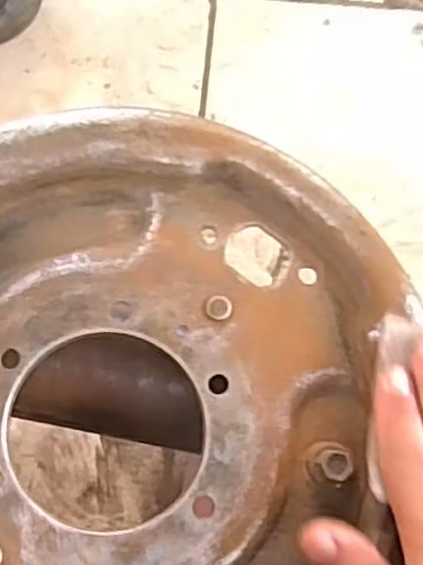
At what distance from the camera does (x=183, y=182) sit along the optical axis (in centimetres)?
36.3

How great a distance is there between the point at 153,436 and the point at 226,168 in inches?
5.46

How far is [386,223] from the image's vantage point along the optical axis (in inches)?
31.44

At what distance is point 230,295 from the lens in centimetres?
35.6

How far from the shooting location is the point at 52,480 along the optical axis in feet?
2.190

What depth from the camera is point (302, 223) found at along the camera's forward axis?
36.0cm

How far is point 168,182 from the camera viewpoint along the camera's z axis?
1.192 ft

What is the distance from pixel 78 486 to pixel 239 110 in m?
0.422

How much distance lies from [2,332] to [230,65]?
552 mm

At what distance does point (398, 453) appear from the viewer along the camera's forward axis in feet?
1.023

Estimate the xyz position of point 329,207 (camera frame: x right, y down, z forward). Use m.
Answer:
(0.052, -0.032, 0.359)

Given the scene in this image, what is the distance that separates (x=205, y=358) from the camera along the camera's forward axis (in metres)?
0.347

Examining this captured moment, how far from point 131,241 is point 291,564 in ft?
0.558

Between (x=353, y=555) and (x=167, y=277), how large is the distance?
0.498 feet

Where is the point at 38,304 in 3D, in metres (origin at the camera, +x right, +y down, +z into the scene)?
(-0.083, 0.010, 0.347)

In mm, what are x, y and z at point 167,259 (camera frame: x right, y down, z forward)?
(-22, -10, 359)

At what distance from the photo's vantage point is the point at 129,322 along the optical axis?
0.348 meters

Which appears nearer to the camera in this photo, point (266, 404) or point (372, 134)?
point (266, 404)

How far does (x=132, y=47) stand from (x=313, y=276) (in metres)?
0.529

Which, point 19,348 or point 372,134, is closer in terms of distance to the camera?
point 19,348
